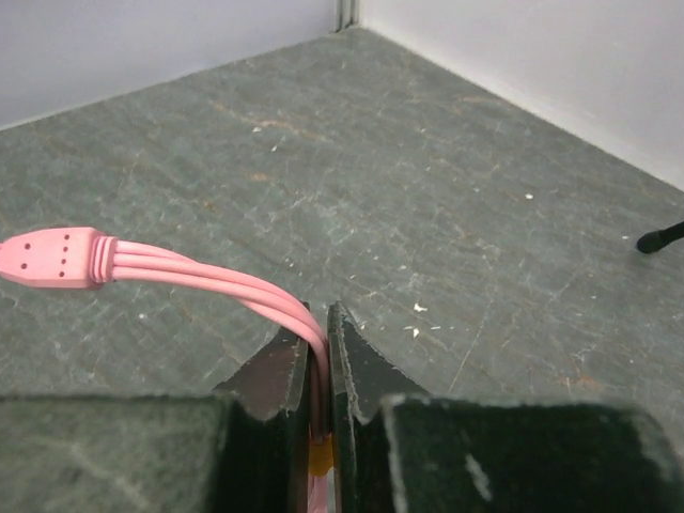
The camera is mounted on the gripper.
[request] Along the viewing direction, how far away is the point at 461,300?
[reply] 0.396 meters
[request] At what distance from the camera does the point at 180,232 appear?
[reply] 0.438 meters
[request] Could you tell me how far apart the point at 471,155 and the point at 258,242 really are?
[reply] 0.276 meters
[request] From the camera's point of view, is the point at 519,389 or the point at 471,155 farther away?
[reply] The point at 471,155
[request] From where this photo was taken, how far away is the point at 258,242?
[reply] 0.433 meters
[request] Give me the range from the camera to the point at 659,345.
[reply] 0.374 meters
